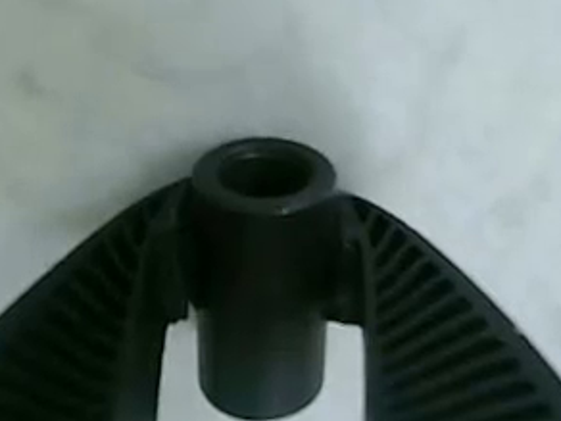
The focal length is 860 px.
**Question:** Which object has the greater depth, pixel (x=502, y=150) or pixel (x=487, y=373)?
**Answer:** pixel (x=502, y=150)

**Question:** If you measured straight from pixel (x=494, y=106) to pixel (x=390, y=387) with a ruler, what would you get, in cm? Number only.
**Answer:** 5.1

**Question:** Compute the depth difference, pixel (x=494, y=106) minus pixel (x=412, y=412). Give it in cm. Number only.
**Answer:** 3.6

**Question:** Which is closest to the camera between pixel (x=25, y=93) and pixel (x=390, y=387)?
**Answer:** pixel (x=390, y=387)

**Question:** Q: distance between pixel (x=25, y=93) and pixel (x=317, y=99), in cm? Number only.
**Answer:** 4.1

**Question:** the depth at pixel (x=317, y=99), in cm? Number only.
**Answer:** 12.4

